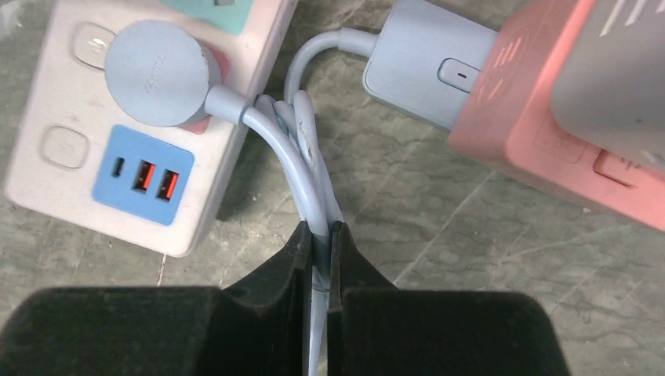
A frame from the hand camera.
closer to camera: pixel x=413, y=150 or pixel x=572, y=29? Pixel x=572, y=29, by the look of it.
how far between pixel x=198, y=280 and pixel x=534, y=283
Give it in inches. approx 7.4 in
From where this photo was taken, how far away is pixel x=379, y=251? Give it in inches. I'd estimate 7.3 in.
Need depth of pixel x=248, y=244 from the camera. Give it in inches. Close to 7.5 in.
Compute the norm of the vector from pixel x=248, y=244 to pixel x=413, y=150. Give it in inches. Around 4.1 in.
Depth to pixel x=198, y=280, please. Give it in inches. 7.7 in from the camera.
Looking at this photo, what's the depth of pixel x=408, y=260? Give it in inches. The camera is 7.3 in from pixel x=408, y=260.
